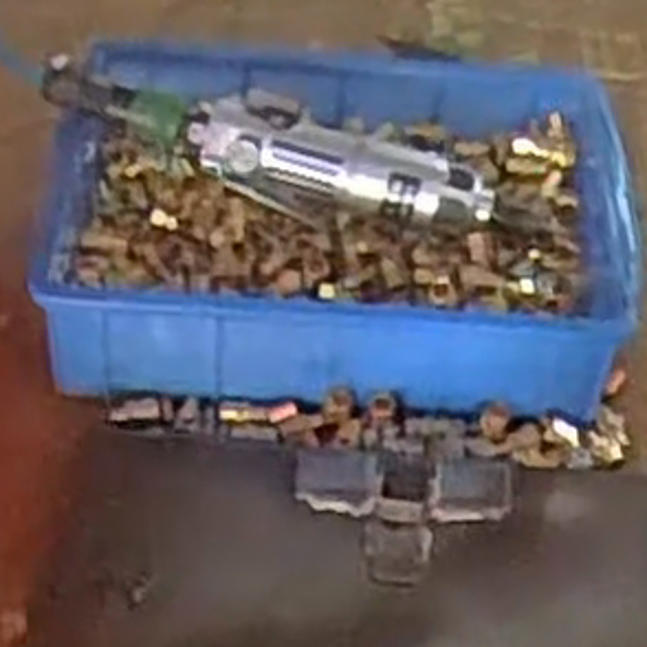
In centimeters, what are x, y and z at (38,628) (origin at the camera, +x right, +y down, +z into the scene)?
(-12.3, 13.1, 66.1)

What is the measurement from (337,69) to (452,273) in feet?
0.472

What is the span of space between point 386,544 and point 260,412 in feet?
0.334

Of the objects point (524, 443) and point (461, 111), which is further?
point (461, 111)

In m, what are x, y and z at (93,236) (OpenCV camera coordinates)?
(-0.121, -0.046, 0.792)

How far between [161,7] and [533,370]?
0.420m

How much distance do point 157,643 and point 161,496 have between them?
79 mm

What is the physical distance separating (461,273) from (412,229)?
0.036 m

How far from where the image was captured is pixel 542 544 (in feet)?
2.319

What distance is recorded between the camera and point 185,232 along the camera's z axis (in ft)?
2.678

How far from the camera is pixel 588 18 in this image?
3.379 ft

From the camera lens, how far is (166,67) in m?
0.845

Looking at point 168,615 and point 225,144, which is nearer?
point 168,615

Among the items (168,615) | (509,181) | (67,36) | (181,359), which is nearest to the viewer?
(168,615)

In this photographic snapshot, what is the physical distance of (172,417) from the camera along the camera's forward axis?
0.760m

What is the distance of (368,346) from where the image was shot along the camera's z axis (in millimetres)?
723

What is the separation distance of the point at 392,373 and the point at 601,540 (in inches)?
4.95

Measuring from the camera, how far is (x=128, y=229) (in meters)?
0.808

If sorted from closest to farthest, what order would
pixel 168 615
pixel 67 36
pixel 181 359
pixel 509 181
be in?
pixel 168 615 < pixel 181 359 < pixel 509 181 < pixel 67 36

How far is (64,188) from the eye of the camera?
2.766 ft

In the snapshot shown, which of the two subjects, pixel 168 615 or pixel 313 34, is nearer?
pixel 168 615

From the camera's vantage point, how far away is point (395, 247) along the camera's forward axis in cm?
80.7

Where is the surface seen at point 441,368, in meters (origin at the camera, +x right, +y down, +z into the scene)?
(0.057, 0.022, 0.735)
